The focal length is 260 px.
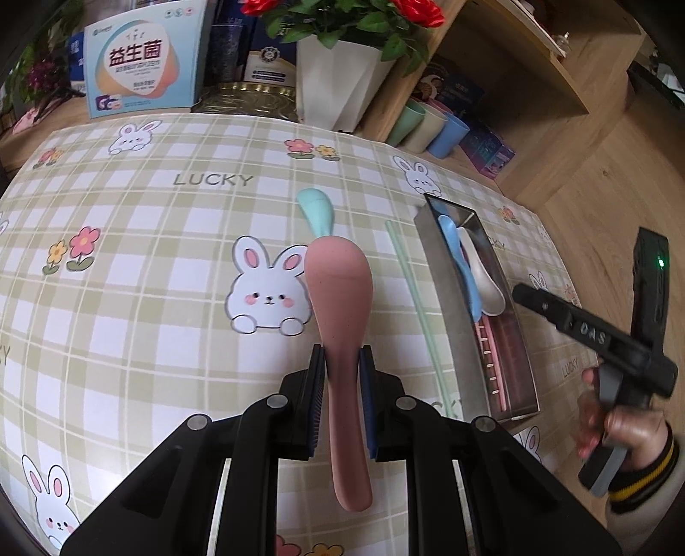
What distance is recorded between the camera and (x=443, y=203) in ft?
1.01

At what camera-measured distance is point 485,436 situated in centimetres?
6.0

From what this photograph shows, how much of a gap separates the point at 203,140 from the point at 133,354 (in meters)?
0.28

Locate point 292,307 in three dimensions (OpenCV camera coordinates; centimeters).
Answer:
(-3.9, 1.9, 21.3)

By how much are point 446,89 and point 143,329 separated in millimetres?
811

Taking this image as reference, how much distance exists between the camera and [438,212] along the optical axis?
0.32m

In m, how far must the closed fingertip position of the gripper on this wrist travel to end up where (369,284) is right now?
0.04

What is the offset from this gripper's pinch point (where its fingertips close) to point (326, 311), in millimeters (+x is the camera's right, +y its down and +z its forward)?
(-7, -21, 3)

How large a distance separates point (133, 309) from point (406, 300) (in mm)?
249

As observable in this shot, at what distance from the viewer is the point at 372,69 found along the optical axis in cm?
29.8

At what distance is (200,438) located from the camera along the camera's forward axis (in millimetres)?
60

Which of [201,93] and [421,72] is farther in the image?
[201,93]

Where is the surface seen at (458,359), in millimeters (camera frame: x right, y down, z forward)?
(115, 73, 232)

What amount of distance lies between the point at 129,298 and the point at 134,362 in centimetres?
5.4

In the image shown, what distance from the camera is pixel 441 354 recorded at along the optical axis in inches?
9.42

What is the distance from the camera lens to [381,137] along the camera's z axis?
408 mm

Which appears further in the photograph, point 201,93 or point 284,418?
point 201,93

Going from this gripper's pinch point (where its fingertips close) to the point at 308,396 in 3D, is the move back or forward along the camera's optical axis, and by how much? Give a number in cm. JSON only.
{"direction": "back", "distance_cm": 4.5}

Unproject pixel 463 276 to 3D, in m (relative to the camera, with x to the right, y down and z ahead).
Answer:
(0.140, -0.009, 0.277)

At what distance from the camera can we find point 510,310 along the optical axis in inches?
10.24

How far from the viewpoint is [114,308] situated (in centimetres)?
15.5

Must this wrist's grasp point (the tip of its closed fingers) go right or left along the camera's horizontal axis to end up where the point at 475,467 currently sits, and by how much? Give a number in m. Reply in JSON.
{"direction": "right", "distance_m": 0.039}

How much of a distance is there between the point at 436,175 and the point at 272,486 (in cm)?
49.6

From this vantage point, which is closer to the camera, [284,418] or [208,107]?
[284,418]

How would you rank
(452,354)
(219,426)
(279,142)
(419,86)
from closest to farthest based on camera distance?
(219,426) < (452,354) < (279,142) < (419,86)

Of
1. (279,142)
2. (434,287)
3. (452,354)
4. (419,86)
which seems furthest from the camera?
(419,86)

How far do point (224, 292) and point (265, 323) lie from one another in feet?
0.14
